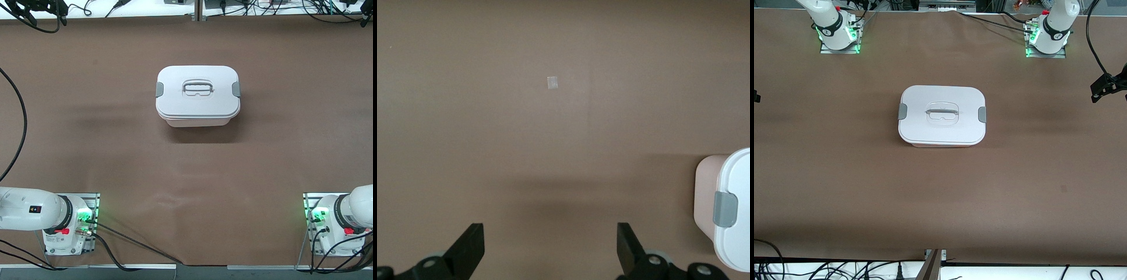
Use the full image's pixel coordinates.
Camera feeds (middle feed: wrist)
Prompt: So how far away from us is the box located at (733, 213) in this picture?
A) 42.7 cm B) 21.4 cm
Response: A)

Prompt: Find the left/right offset of the box located at (733, 213) relative to the tips of the gripper.
A) left: 33.1 cm B) right: 33.1 cm
Response: B)

